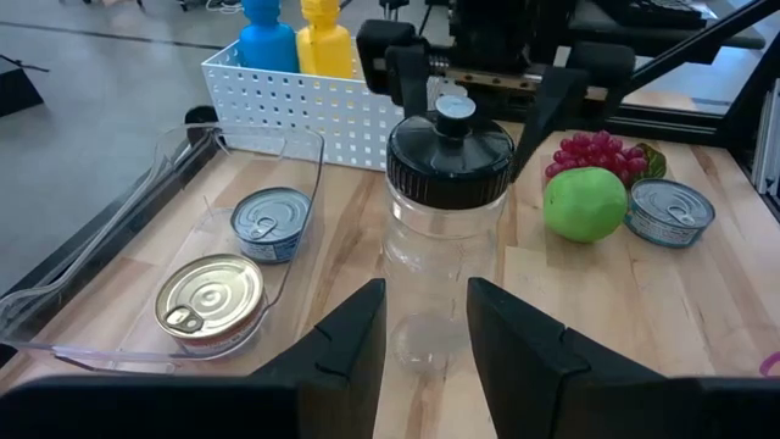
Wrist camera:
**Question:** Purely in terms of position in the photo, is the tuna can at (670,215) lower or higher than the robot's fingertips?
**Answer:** higher

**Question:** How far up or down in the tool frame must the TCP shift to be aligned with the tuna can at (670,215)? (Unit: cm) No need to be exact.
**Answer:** 8cm down

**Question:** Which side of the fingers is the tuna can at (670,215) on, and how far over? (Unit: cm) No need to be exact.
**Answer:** 29cm right

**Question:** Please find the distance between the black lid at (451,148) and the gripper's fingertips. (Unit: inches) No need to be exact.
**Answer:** around 4in

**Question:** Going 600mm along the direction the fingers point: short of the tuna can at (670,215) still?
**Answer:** no

